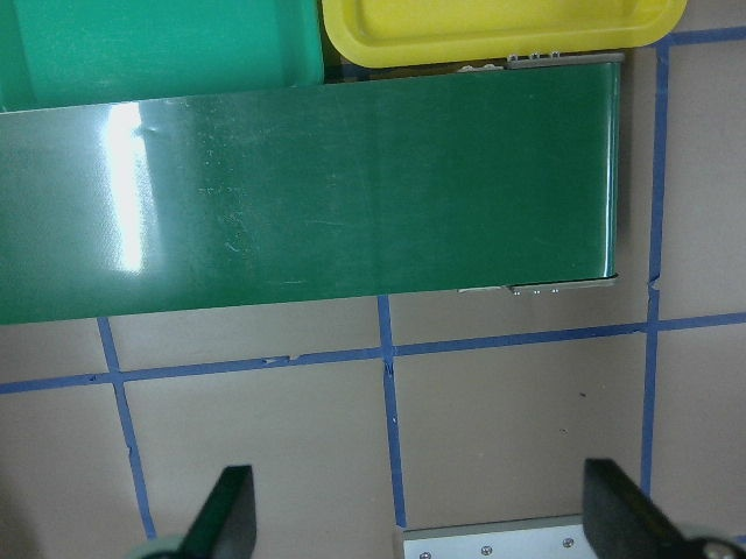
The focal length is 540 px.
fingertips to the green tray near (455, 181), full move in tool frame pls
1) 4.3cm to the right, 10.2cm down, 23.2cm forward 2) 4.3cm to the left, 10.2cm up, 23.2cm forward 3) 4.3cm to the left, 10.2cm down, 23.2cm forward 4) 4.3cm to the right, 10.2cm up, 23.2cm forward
4)
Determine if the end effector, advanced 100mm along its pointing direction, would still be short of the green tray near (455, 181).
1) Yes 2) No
1)
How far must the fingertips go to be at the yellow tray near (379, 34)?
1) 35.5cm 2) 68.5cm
1)
